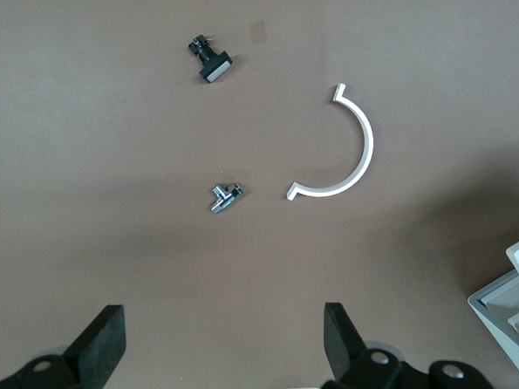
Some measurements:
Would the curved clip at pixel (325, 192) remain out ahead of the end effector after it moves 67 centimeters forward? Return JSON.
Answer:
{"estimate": false}
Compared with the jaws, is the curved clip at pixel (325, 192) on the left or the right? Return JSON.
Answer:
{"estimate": "right"}
